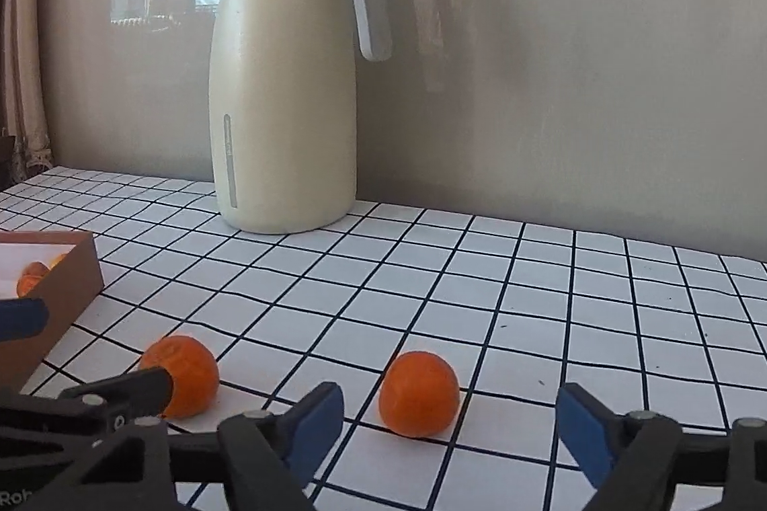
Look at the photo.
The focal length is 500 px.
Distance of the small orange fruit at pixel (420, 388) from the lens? That's 8 inches.
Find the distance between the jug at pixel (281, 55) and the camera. Close to 14 inches.
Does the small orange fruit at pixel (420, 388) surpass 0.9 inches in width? Yep
